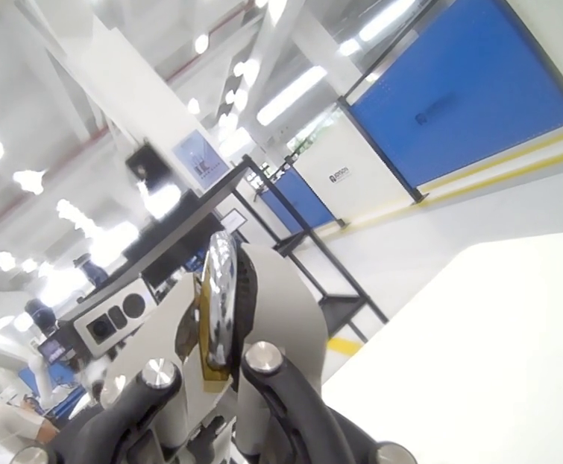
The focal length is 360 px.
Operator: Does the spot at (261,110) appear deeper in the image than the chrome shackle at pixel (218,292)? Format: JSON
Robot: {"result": true}
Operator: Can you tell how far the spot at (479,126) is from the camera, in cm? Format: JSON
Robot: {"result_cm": 267.2}
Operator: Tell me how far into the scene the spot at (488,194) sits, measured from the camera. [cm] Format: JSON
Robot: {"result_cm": 260.4}
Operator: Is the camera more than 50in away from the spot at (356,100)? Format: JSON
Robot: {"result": true}
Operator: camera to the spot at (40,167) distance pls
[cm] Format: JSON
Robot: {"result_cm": 450.7}
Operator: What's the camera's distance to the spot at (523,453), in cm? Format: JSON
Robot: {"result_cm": 31.3}
